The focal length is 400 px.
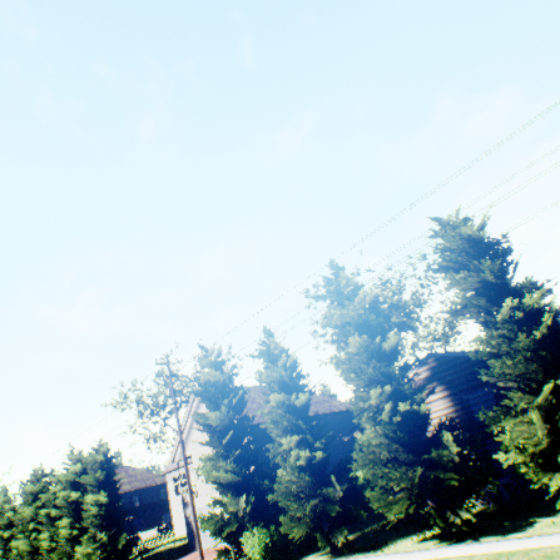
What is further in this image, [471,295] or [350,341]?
[350,341]

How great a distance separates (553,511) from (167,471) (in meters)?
38.3

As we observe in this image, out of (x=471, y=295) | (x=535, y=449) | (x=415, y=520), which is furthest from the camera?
(x=415, y=520)

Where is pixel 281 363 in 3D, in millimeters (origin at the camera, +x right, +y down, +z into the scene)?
(-41, 4550, 21776)

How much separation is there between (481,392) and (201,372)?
16.0 meters

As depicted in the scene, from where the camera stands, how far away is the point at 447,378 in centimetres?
1991

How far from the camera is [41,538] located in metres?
38.4

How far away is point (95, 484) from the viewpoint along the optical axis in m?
33.8

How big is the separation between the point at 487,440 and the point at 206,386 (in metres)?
14.9

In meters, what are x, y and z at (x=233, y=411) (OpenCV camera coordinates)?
(-2.98, 8.18, 24.93)

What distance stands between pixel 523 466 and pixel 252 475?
1459 cm

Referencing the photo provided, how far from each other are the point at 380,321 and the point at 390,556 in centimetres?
862

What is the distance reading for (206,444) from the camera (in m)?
23.7

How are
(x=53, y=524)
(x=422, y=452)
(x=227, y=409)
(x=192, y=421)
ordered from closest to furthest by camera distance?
(x=422, y=452) → (x=227, y=409) → (x=192, y=421) → (x=53, y=524)

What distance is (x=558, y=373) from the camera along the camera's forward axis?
1392 centimetres

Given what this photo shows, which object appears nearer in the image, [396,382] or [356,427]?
[396,382]

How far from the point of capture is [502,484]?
1805 cm

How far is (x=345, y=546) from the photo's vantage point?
59.1 feet

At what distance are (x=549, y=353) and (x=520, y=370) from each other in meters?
0.98

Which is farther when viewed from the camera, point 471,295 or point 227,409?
point 227,409

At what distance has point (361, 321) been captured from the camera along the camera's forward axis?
725 inches

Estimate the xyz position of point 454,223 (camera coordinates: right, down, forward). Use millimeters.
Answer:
(6816, -2209, 16496)

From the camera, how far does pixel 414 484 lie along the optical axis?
1524cm
